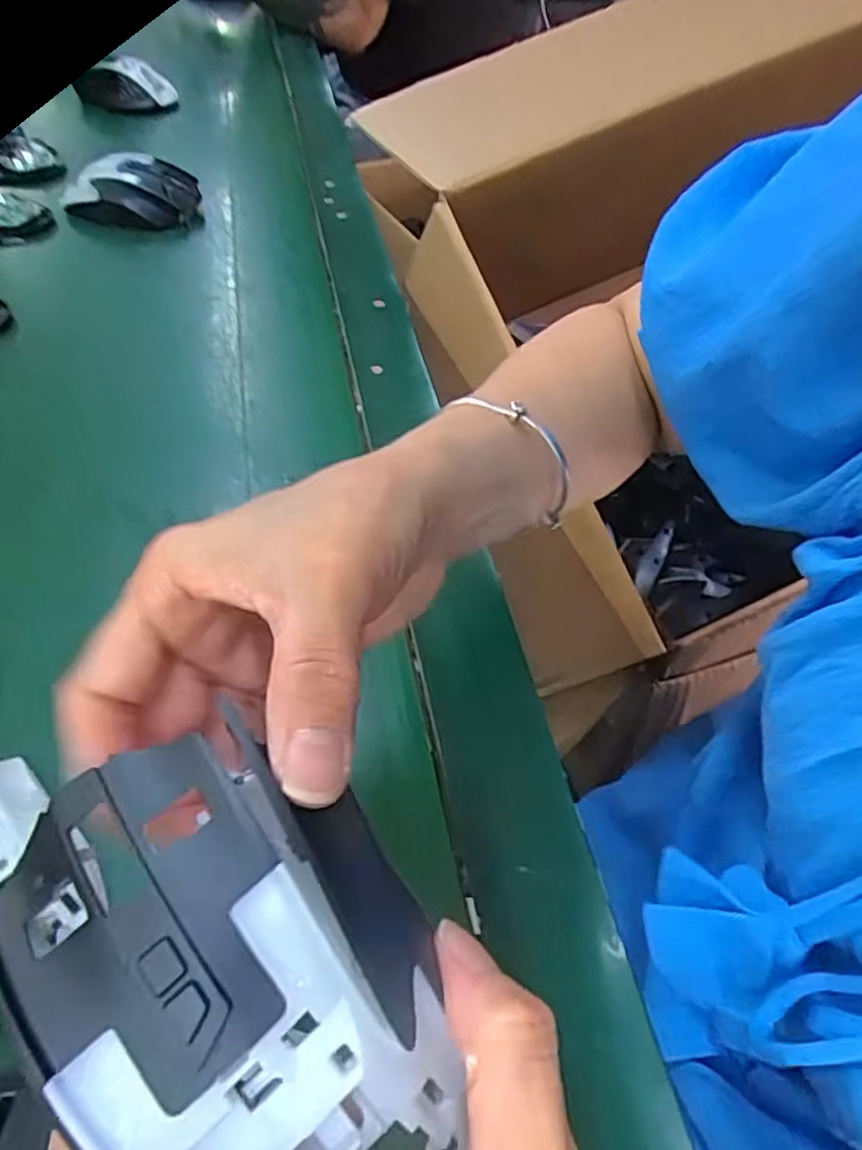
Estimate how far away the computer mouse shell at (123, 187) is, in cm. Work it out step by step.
Opposite edges: (62, 195), (202, 211)
Physical size ≈ 11.9 cm
Size in the image = √((202 - 62)² + (211 - 195)²) = 141 px
Focal length ≈ 700 px
Distance from the camera = focal length × physical size / size in the image = 700 × 11.9 / 141 = 59.1 cm
